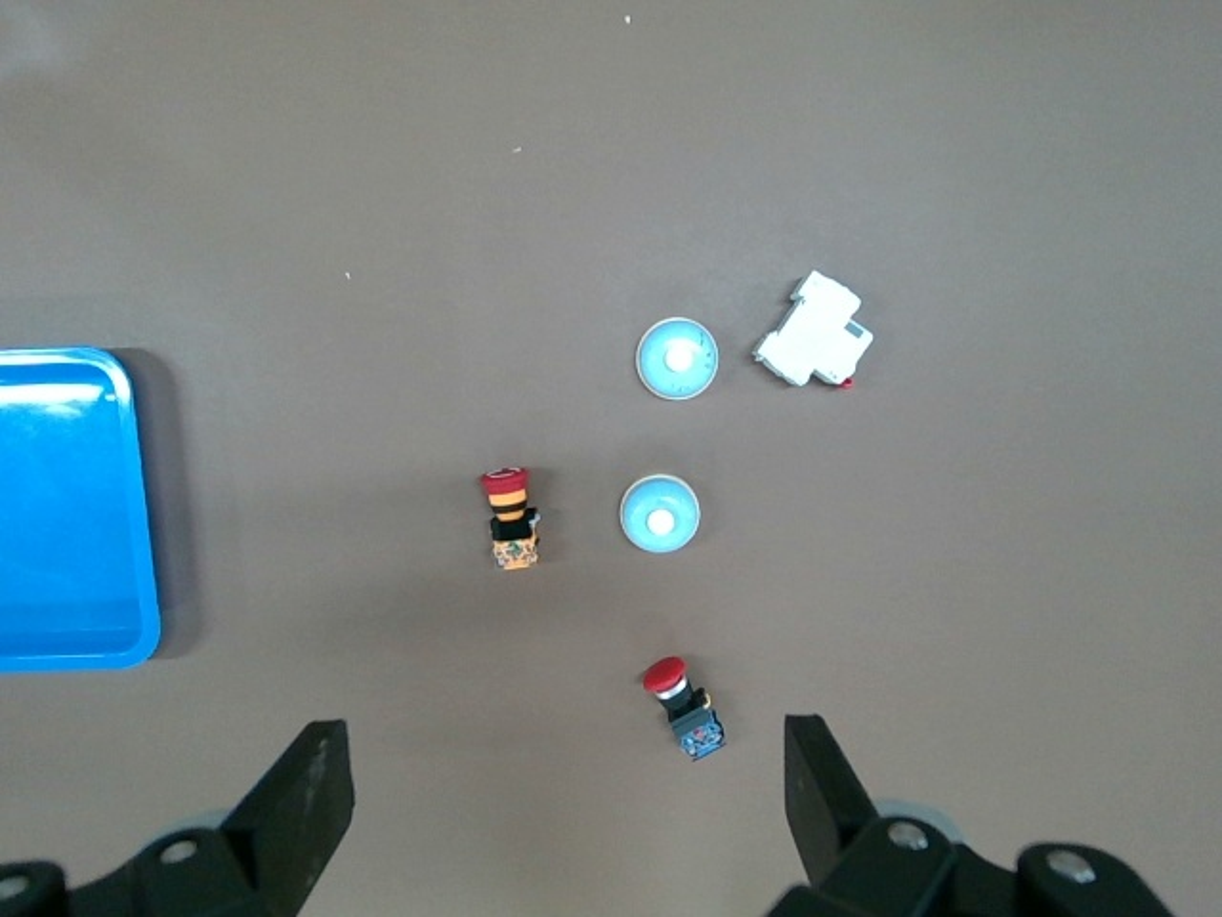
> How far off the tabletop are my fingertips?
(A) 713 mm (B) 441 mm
(B)
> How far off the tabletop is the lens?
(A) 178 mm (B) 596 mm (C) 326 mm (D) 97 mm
(B)
